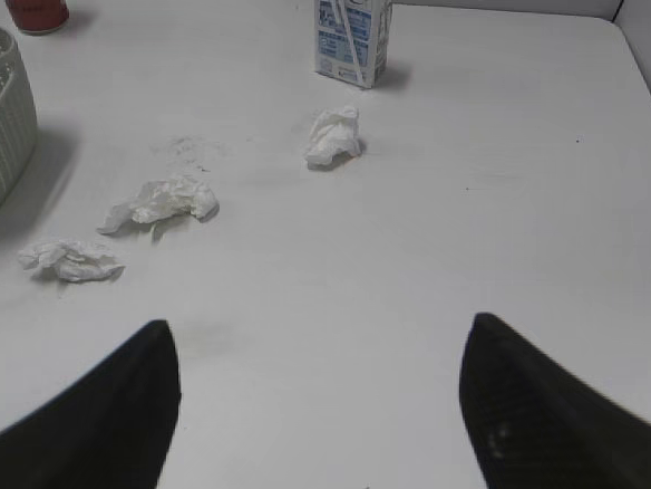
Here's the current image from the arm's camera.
Left or right: where is the blue-and-white drink carton at [352, 41] relative to the jaws?
=> right
would 0.21 metres of forward travel leave the gripper short of the blue-and-white drink carton at [352, 41]
=> yes
